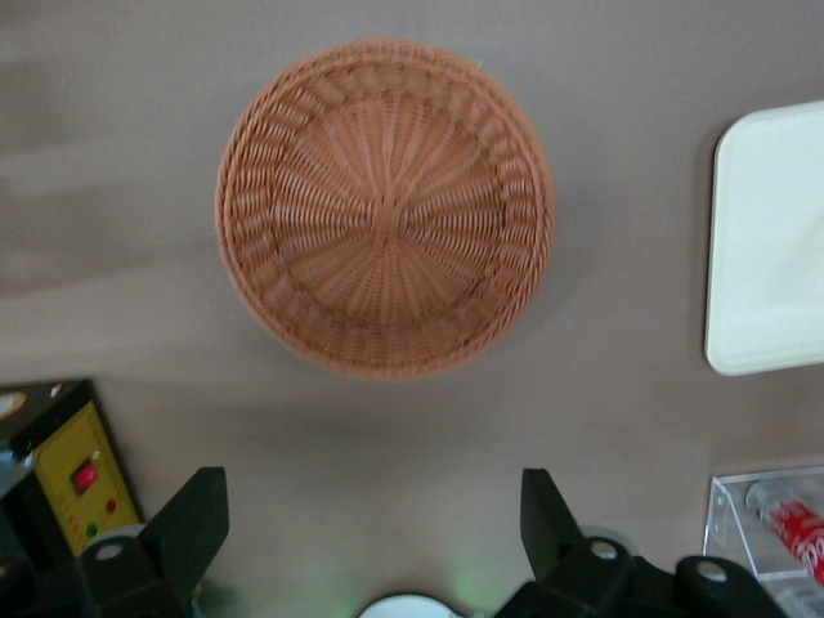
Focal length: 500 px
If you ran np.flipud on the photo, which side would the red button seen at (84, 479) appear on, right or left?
left
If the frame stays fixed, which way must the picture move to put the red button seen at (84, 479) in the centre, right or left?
right
